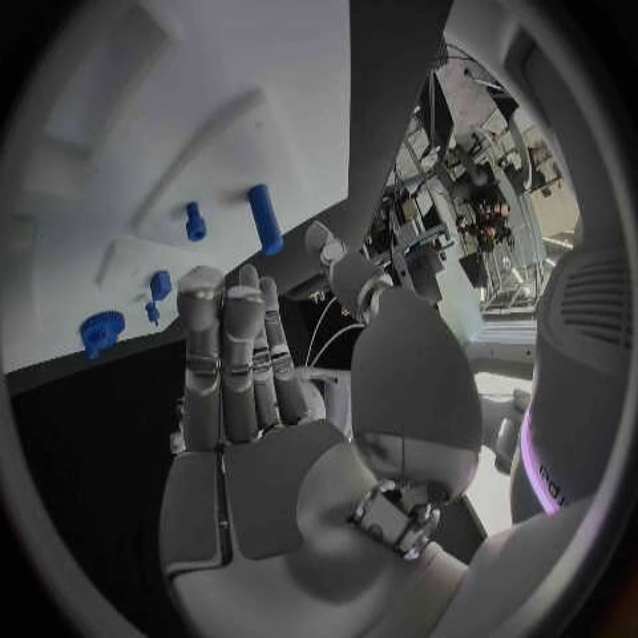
The photo places pixel x=173, y=379 at a depth of 655 millimetres.
As the crow flies, pixel x=173, y=379 to pixel x=298, y=237 is 797 millimetres.
The estimated distance from pixel x=269, y=144 to pixel x=242, y=218 is 72 millimetres.
